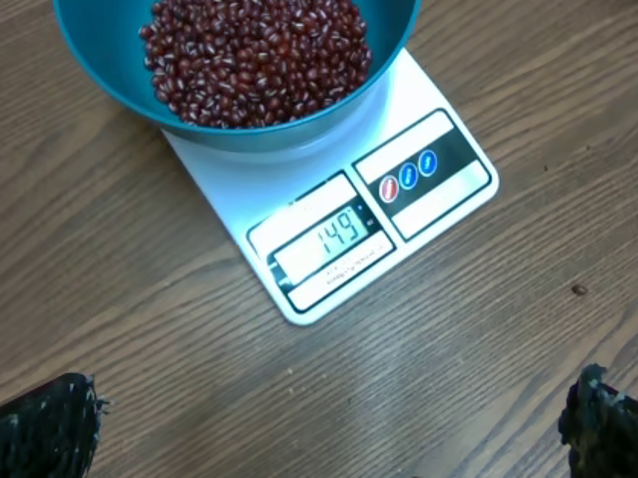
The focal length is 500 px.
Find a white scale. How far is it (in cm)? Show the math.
Position in the image: (331, 206)
Edge pixels: (232, 234), (440, 93)
Apparent span = sqrt((440 - 232)^2 + (234 - 93)^2) = 251 px
True span: about 15.1 cm
Depth = focal length * true span / apparent span = 500 * 15.1 / 251 = 30.1 cm
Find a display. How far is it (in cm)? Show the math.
Position in the image: (325, 242)
Edge pixels: (284, 269), (359, 219)
Apparent span = sqrt((359 - 284)^2 + (269 - 219)^2) = 90 px
True span: about 5.1 cm
Depth = focal length * true span / apparent span = 500 * 5.1 / 90 = 28.3 cm
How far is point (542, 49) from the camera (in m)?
0.34
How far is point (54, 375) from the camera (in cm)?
27.4
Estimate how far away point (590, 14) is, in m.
0.35
